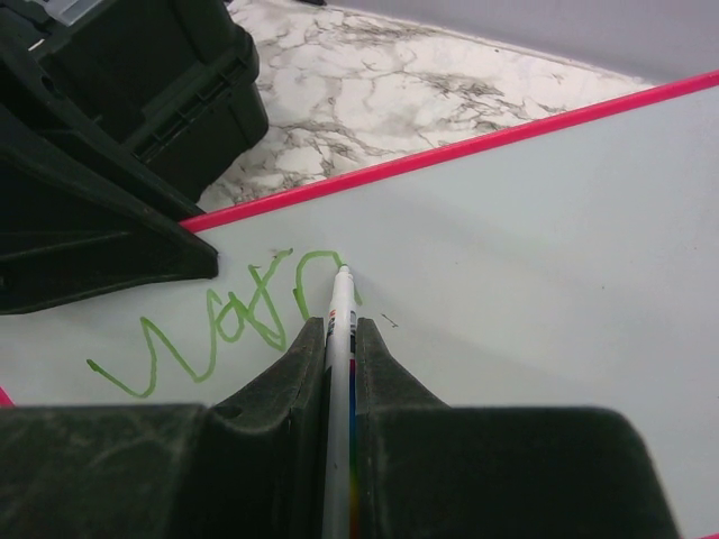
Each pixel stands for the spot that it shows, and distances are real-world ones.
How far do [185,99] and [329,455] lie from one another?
396 mm

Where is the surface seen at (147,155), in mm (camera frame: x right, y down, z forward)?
(-193, -105, 394)

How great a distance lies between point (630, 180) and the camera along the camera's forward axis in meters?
0.190

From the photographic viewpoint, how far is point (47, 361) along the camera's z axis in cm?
19.2

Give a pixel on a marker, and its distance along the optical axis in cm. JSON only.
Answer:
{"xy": [339, 294], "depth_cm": 16.4}

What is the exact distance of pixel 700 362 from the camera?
0.750 feet

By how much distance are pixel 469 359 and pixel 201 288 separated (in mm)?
129

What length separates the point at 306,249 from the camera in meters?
0.186

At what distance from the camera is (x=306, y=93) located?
0.552 metres

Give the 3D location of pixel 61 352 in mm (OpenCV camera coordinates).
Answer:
(-132, 35, 191)

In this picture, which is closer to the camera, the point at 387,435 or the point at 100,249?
the point at 387,435

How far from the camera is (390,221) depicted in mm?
186

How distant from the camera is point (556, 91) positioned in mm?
500

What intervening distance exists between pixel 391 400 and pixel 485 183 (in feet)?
0.416

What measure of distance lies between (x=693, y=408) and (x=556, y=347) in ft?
0.325

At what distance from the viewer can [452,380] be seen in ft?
0.720

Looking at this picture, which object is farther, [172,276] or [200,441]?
[172,276]
